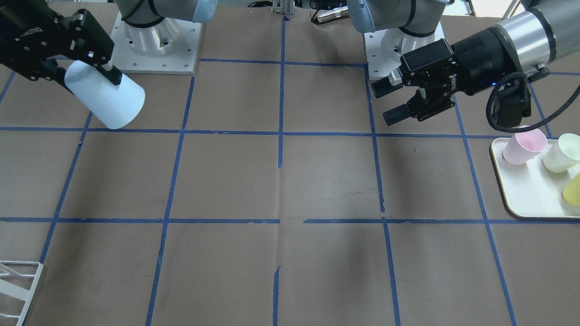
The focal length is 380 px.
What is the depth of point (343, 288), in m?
0.79
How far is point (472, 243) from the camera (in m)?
0.85
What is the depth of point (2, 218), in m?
0.83
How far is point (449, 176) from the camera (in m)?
0.94
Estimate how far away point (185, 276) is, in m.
0.78
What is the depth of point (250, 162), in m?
0.93
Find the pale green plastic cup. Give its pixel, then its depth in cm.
(569, 149), 93.2 cm
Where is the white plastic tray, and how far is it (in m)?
(530, 190), 0.917 m
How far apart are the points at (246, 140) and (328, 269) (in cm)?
37.6
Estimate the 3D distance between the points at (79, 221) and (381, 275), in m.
0.67
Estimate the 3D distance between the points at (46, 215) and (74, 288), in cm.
18.5
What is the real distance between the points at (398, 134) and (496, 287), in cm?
42.0
